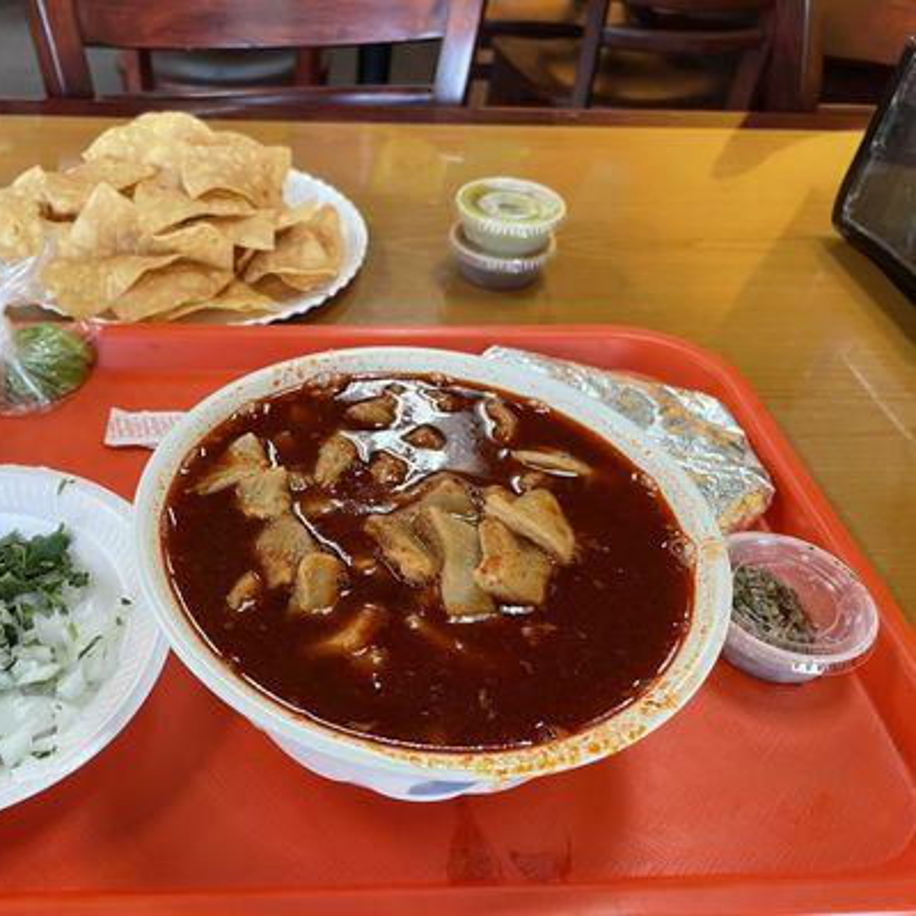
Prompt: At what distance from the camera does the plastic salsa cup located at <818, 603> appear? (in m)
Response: 0.508 metres

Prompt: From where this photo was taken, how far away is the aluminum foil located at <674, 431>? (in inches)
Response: 22.4 inches

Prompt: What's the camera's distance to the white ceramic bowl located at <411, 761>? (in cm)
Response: 39.4 centimetres

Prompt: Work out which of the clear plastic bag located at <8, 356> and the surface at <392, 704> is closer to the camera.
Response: the surface at <392, 704>

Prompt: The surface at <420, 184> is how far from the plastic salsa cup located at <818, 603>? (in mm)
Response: 377 millimetres

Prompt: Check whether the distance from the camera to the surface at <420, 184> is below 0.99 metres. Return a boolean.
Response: true

